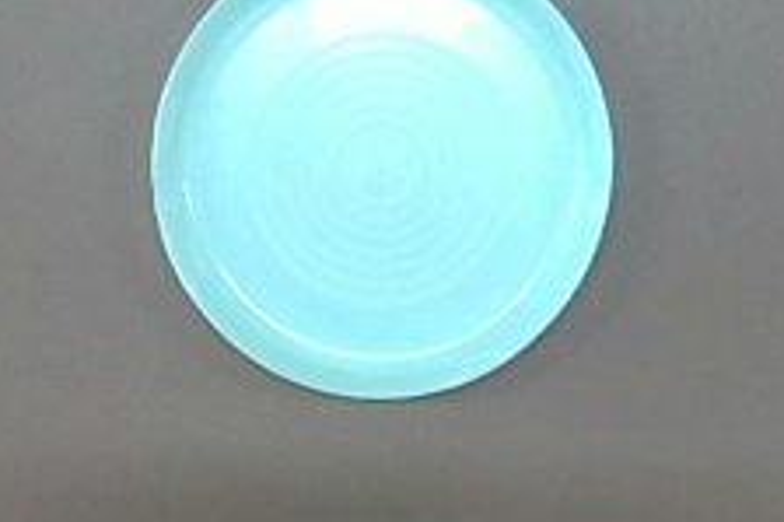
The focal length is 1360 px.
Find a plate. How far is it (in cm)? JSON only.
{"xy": [383, 131], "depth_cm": 54.7}
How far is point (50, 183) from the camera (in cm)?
56.4
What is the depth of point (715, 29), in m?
0.53
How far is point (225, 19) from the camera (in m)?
0.54
